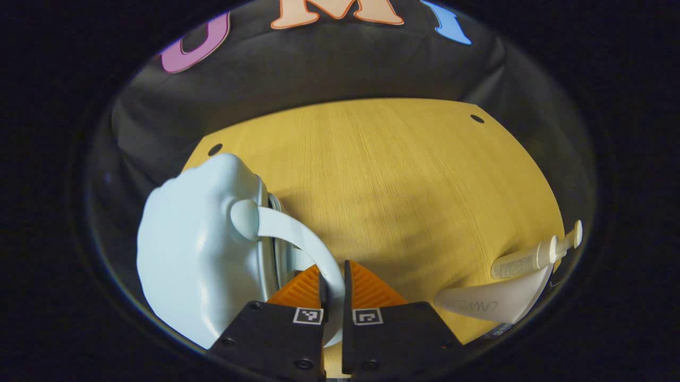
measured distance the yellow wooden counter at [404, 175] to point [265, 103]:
0.415 m.
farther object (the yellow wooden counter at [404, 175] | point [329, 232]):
The yellow wooden counter at [404, 175].
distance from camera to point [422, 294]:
0.188 m.
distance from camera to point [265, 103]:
0.378 m.
